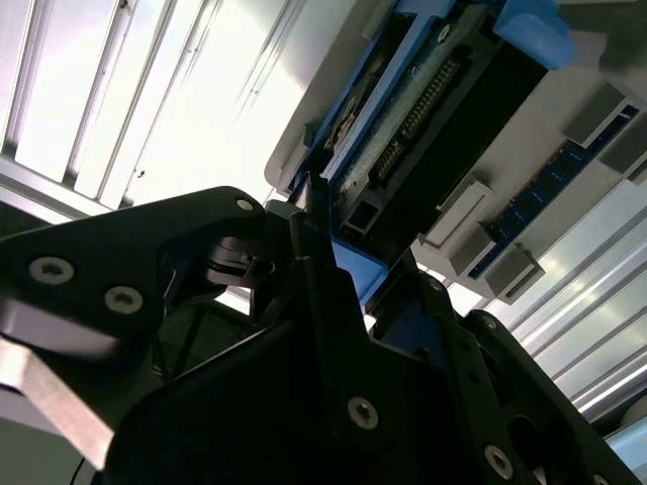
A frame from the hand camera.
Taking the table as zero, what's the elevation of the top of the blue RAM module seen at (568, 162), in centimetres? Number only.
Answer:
3.3
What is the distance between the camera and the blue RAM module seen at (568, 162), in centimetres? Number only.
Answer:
24.2
